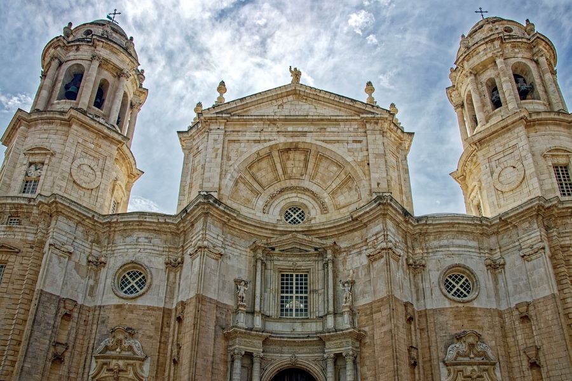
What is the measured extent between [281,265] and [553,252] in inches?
479

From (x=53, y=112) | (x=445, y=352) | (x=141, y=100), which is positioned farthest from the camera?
(x=141, y=100)

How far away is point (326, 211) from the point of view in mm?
28422

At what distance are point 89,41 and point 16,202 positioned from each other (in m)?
12.5

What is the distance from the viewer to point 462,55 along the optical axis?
1318 inches

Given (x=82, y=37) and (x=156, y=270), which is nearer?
(x=156, y=270)

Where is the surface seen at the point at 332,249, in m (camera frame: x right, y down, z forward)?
(2.22, 2.82, 25.72)

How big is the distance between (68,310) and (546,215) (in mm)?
21426

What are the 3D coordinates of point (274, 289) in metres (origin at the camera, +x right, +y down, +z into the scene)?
(-0.55, 4.68, 25.50)

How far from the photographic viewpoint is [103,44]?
108 feet

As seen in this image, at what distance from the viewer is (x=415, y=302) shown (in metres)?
24.2

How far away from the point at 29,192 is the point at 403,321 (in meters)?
18.9

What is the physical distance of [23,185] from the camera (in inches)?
1065

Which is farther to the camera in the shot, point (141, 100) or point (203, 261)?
point (141, 100)

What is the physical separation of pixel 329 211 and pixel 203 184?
666 cm

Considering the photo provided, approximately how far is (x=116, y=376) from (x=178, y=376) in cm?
276

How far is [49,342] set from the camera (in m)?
22.1

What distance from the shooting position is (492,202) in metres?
27.4

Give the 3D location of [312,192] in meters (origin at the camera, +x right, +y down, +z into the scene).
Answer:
(1.42, 0.12, 29.20)

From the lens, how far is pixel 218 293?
23859 millimetres

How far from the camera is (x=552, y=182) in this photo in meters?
26.2

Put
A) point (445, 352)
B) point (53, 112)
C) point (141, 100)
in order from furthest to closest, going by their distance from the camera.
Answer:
point (141, 100) → point (53, 112) → point (445, 352)
